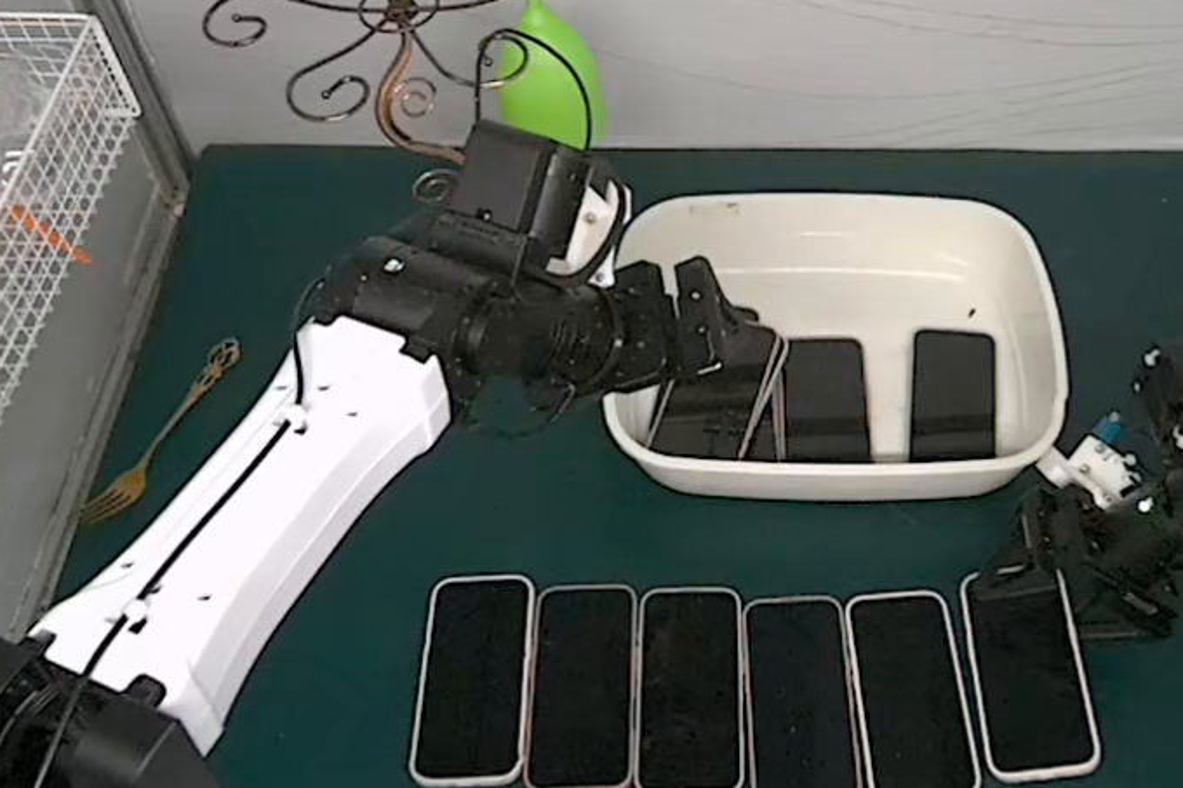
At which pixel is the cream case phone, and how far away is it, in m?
(905, 667), 0.904 m
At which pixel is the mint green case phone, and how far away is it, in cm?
(688, 696), 89.0 cm
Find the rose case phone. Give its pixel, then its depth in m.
(585, 644), 0.920 m
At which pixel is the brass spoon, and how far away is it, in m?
(110, 500), 1.001 m
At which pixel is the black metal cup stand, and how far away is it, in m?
(322, 91), 0.827 m
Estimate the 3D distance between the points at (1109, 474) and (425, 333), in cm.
54.8
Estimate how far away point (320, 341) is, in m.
0.549
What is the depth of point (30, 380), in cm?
70.0
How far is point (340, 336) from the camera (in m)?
0.551
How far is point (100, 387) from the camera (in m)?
1.134
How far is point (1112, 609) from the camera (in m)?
0.861
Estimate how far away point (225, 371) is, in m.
1.075
